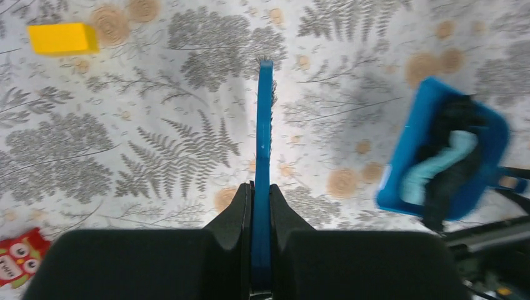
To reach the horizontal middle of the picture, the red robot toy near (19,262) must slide right.
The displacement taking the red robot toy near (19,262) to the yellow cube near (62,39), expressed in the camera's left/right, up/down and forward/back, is 0.084 m to the right, 0.235 m up and 0.046 m back.
